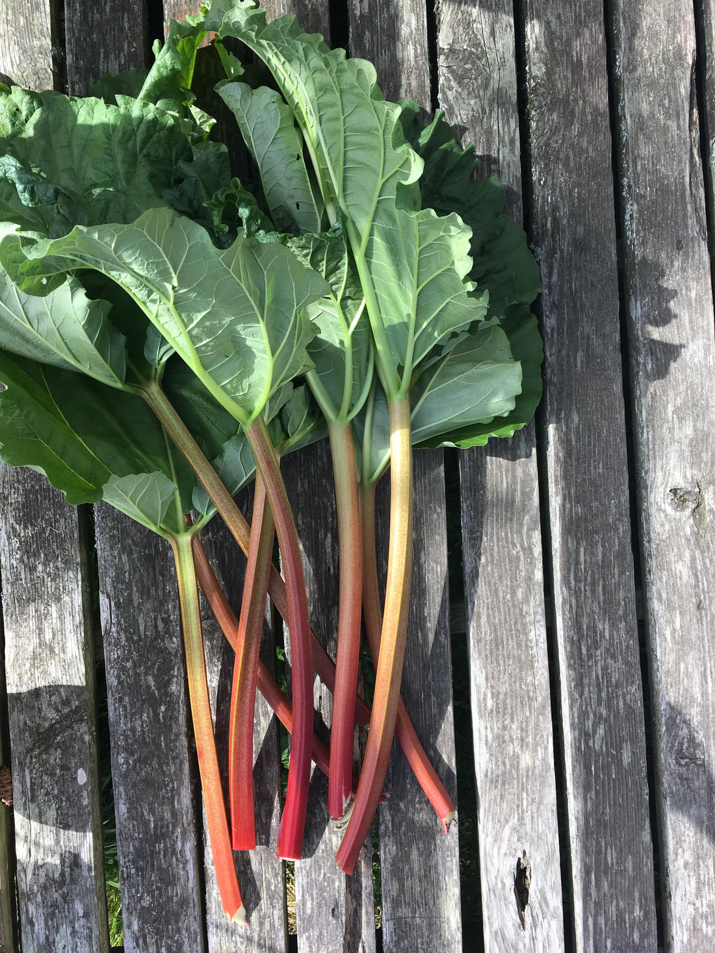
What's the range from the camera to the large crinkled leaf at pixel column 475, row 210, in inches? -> about 25.3 in
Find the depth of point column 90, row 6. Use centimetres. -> about 67.3 cm
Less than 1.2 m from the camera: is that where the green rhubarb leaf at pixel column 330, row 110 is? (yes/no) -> yes
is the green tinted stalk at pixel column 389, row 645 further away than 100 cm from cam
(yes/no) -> no
